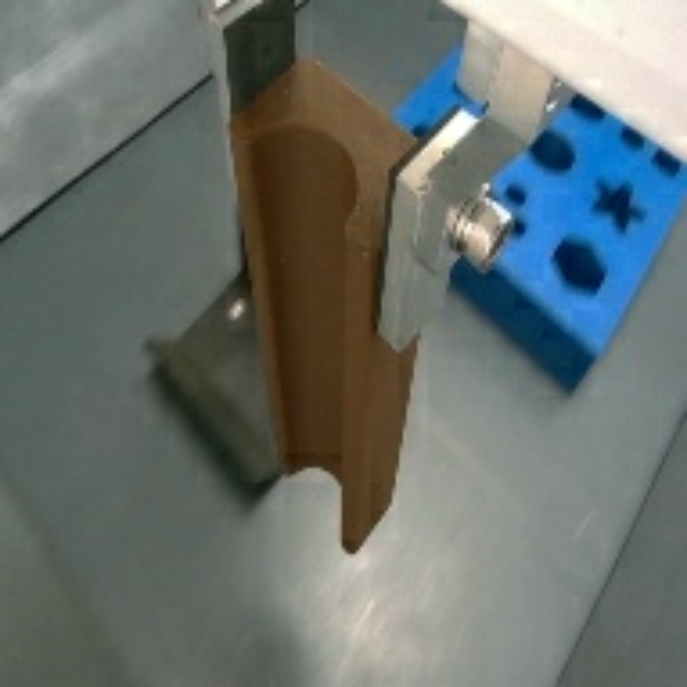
(1) How far do you reckon point column 552, row 379 is from point column 318, row 160? I need it in millimeters.
Solution: 378mm
(2) How far off is point column 293, row 174 from whoever took this picture? I need it in millimeters.
Solution: 147mm
(3) Tell which is farther away: point column 246, row 678 or point column 34, row 350.
Solution: point column 34, row 350
(4) Point column 44, row 631 and point column 246, row 678: distance? I need it in millimeters.
Solution: 126mm
(5) Distance of point column 552, row 379 from the lens? I need it in millimeters.
Solution: 471mm
(6) How far apart, point to point, are point column 318, row 275 and point column 293, row 174? I need it in millimeters.
Solution: 29mm
